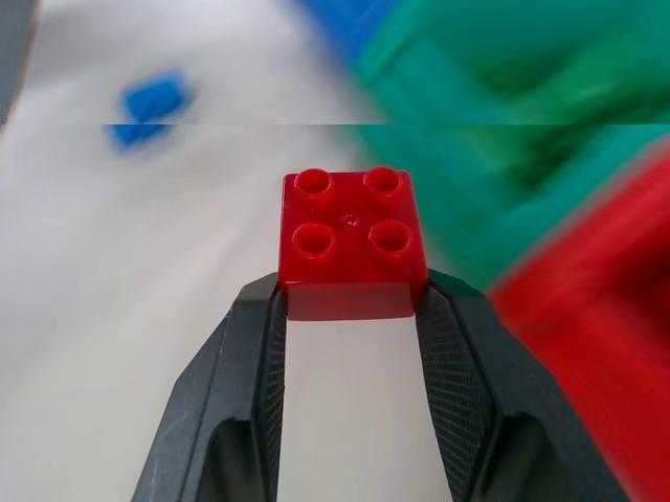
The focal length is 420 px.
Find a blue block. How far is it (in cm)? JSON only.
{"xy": [161, 96], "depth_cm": 24.2}
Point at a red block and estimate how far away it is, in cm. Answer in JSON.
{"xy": [352, 258], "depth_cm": 8.9}
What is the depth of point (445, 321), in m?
0.076
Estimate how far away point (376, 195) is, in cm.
9.6
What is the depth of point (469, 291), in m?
0.080
